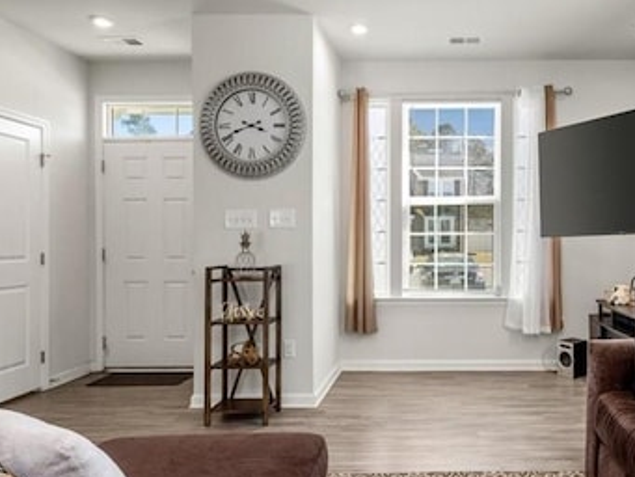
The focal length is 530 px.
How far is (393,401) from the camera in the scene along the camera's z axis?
366 centimetres

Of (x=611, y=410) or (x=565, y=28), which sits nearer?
(x=611, y=410)

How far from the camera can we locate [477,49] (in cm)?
407

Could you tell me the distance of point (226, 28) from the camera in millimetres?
3705

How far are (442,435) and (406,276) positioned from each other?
70.4 inches

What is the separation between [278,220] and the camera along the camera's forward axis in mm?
3682

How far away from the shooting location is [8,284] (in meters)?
4.25

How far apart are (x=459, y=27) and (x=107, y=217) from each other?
334 cm

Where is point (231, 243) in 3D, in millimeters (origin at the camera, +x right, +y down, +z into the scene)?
(-536, 29, 3725)

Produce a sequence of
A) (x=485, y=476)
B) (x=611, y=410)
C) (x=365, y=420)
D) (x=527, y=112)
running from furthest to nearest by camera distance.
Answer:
(x=527, y=112)
(x=365, y=420)
(x=485, y=476)
(x=611, y=410)

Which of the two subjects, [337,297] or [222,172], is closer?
[222,172]

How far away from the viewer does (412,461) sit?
2681 mm

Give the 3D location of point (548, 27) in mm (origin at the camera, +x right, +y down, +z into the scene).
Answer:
(1656, -1518, 3526)

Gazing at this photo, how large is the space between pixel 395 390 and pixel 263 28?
2716 millimetres

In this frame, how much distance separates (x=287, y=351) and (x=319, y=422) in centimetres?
55

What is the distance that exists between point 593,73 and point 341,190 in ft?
7.90

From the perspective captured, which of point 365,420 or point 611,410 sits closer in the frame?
point 611,410

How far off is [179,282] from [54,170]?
1.29m

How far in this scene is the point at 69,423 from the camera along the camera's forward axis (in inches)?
144

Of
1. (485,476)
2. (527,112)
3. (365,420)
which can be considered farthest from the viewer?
(527,112)

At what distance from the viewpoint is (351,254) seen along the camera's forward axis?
4.46 metres

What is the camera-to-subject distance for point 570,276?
426 cm

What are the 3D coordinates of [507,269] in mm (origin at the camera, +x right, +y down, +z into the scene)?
(1656, 268, 4366)
